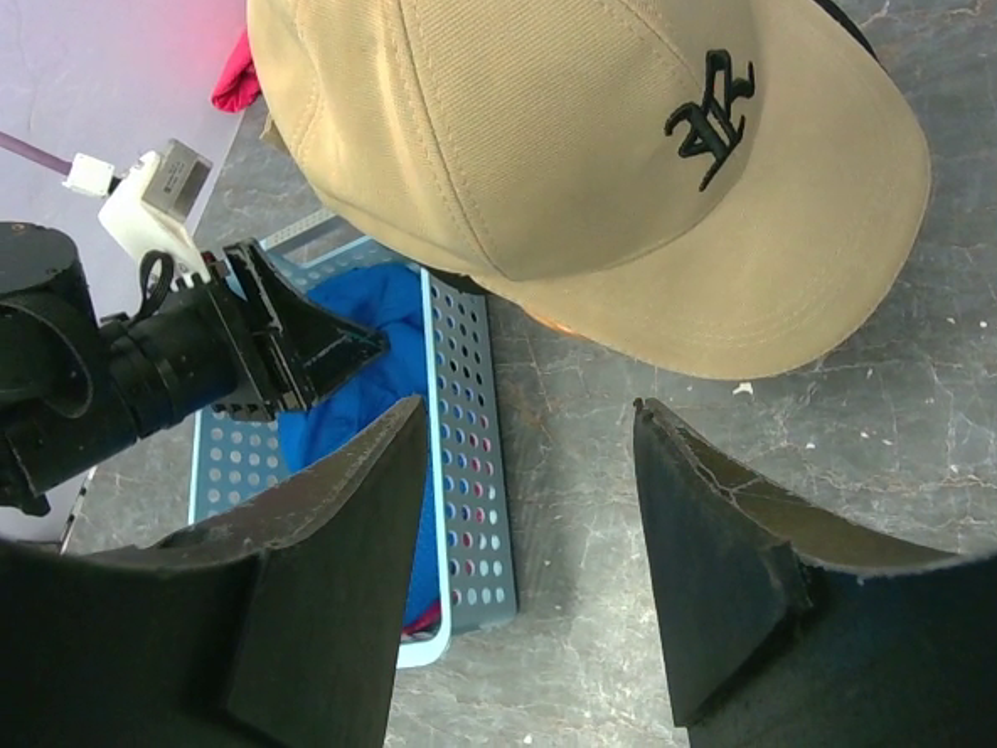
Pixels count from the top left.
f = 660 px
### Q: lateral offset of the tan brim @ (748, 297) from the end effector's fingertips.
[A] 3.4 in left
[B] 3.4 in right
[B]

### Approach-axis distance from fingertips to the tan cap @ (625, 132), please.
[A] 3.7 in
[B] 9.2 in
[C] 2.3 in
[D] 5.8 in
[A]

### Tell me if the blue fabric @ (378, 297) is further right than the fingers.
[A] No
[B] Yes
[A]

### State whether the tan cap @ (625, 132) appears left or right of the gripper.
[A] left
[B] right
[B]

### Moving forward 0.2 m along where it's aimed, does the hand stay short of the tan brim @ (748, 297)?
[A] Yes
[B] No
[B]

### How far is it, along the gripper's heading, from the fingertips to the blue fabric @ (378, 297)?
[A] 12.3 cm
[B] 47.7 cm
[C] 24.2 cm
[C]

